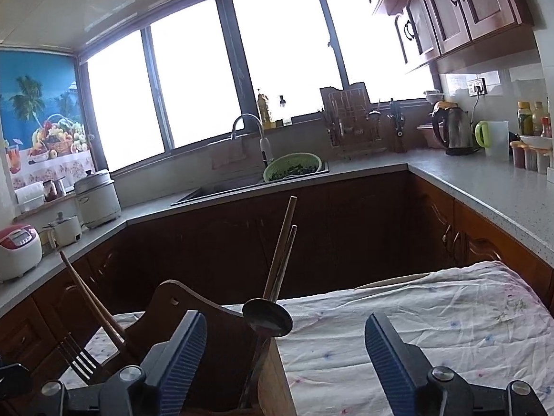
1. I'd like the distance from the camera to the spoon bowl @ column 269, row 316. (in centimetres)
18.1 centimetres
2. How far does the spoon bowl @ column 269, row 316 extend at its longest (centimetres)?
3.4 centimetres
